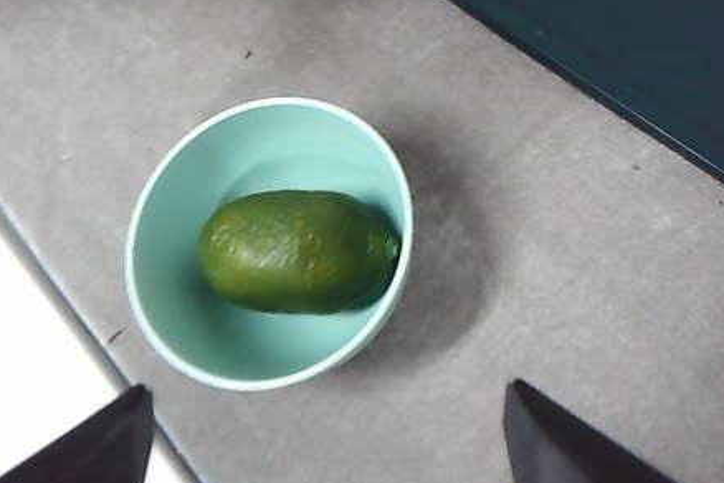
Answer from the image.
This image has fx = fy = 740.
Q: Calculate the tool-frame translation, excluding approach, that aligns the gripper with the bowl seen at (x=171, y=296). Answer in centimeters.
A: 6.4 centimetres left, 6.3 centimetres down.
